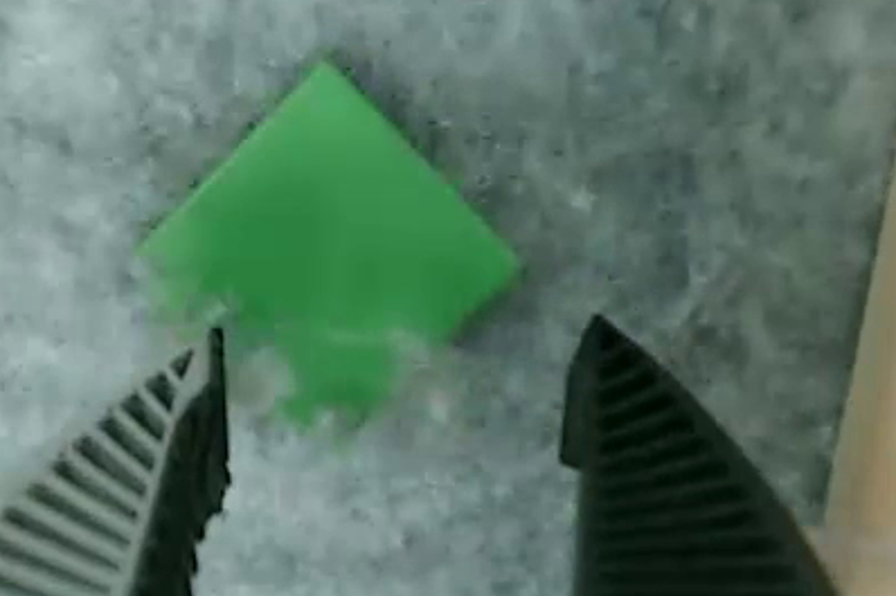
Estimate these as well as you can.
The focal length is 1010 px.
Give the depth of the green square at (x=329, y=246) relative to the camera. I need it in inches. 5.1 in
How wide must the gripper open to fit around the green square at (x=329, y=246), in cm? 3.4 cm
